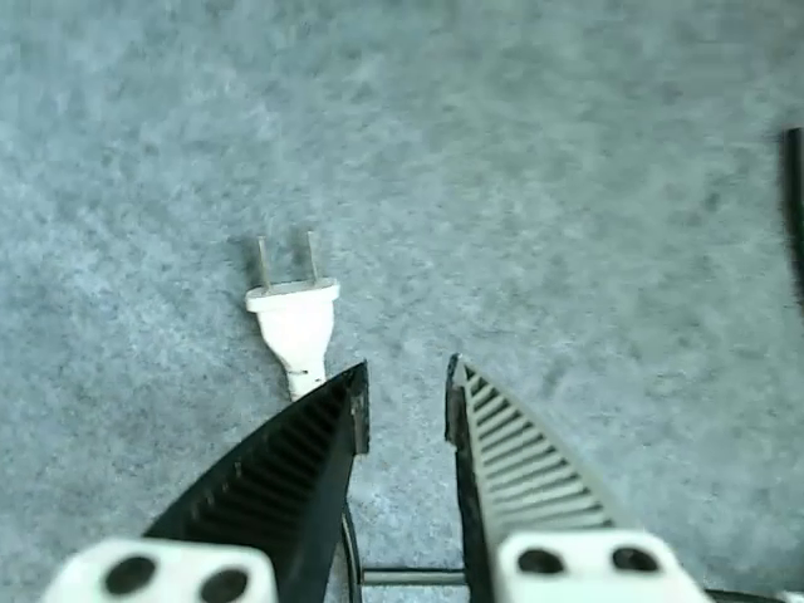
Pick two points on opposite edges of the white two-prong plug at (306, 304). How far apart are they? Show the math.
Actual span: about 2.4 cm
Edge pixels: (260, 327), (338, 289)
Apparent span = sqrt((338 - 260)^2 + (327 - 289)^2) = 87 px
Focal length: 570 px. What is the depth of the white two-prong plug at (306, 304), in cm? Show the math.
Distance from the camera = focal length * actual span / apparent span = 570 * 2.4 / 87 = 15.7 cm
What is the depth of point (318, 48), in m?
0.148
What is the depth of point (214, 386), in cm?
16.5
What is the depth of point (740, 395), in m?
0.185
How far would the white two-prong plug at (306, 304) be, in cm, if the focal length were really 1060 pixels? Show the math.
Distance from the camera = focal length * actual span / apparent span = 1060 * 2.4 / 87 = 29.2 cm
